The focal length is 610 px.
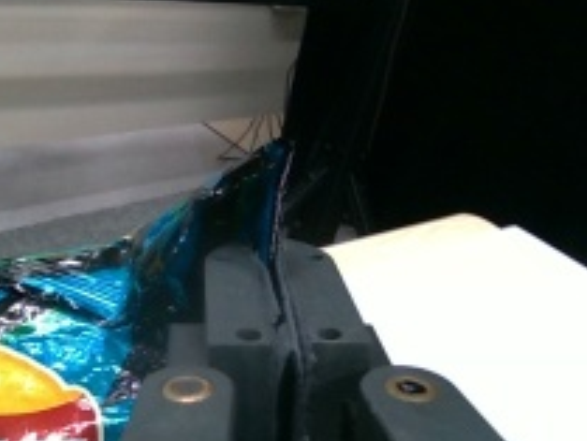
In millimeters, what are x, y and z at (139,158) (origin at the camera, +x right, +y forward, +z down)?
(-455, 1750, -182)

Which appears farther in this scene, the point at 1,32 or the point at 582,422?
the point at 1,32

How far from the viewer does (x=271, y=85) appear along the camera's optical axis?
6.485 feet

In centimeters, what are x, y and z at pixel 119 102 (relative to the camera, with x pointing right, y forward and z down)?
(-46.5, 158.6, -31.5)

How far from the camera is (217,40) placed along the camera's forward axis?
1722 mm

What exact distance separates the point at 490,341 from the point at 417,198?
114.7cm

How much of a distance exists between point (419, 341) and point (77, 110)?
128.0 cm

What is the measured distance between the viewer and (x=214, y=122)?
1884 millimetres

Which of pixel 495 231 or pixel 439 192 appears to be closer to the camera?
pixel 495 231

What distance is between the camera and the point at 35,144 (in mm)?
1458

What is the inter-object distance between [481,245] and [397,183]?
102.6 cm

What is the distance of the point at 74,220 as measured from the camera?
5.247 feet

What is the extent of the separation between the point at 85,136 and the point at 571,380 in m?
1.37

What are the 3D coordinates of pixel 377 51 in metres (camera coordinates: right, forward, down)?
(0.184, 1.444, -0.381)

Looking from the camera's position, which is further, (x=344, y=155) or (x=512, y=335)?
(x=344, y=155)

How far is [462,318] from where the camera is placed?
1.631ft

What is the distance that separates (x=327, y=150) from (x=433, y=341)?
3.741 feet

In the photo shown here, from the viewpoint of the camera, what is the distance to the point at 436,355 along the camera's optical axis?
447mm

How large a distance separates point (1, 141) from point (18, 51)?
0.22 m

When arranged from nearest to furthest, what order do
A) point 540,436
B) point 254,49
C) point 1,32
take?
1. point 540,436
2. point 1,32
3. point 254,49

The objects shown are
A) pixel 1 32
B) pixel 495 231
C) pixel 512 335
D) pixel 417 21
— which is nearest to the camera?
pixel 512 335

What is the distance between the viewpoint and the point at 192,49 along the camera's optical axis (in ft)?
5.48

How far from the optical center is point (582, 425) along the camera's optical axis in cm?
42.9
